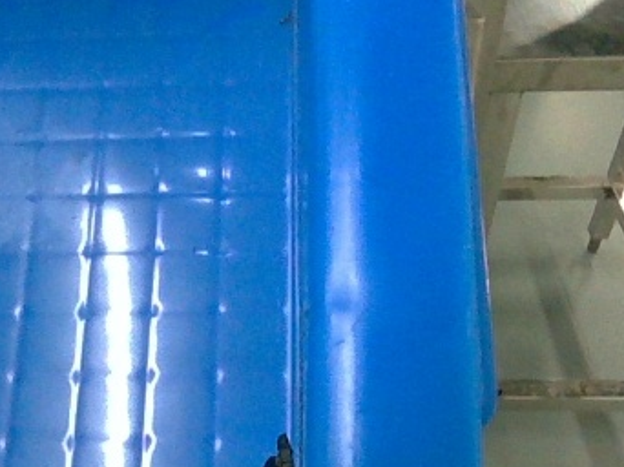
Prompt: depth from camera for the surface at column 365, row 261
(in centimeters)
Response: 7.0 centimeters.

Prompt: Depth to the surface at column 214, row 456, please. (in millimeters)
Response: 208 millimeters.

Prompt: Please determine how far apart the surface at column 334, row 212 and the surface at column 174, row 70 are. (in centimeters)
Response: 20.3 centimeters.

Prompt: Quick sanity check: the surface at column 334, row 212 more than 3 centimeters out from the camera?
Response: Yes.

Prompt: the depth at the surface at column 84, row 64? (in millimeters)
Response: 262 millimeters.

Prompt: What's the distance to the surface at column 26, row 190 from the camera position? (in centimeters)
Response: 24.4 centimeters.

